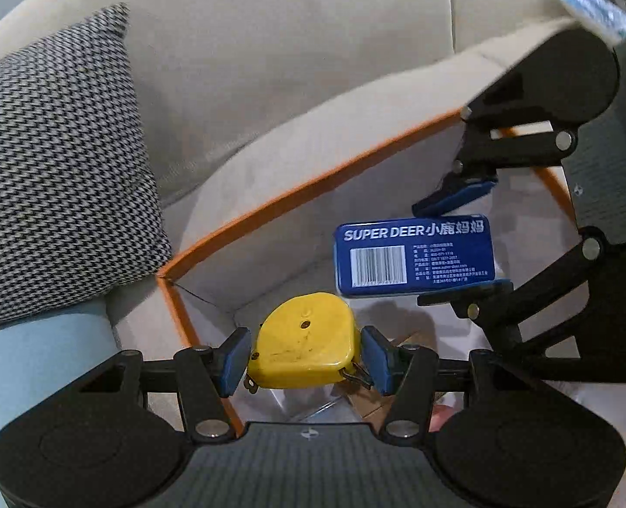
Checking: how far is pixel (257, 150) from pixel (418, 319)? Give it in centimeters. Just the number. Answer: 24.9
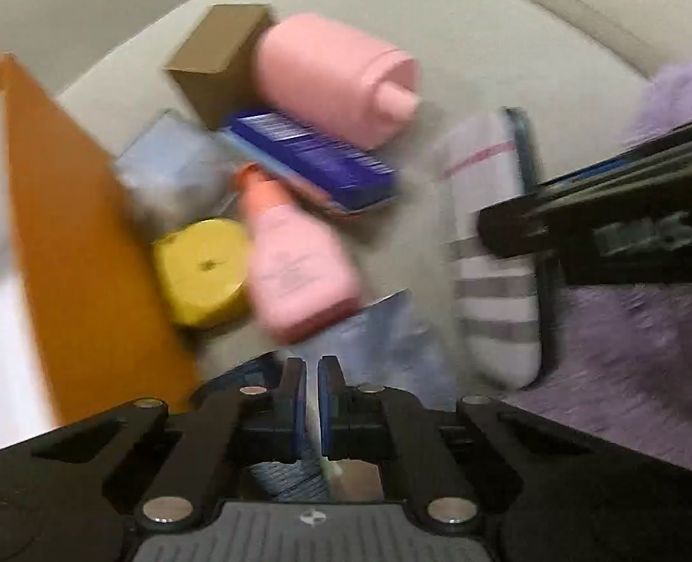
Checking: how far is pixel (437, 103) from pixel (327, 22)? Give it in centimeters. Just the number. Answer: 7.1
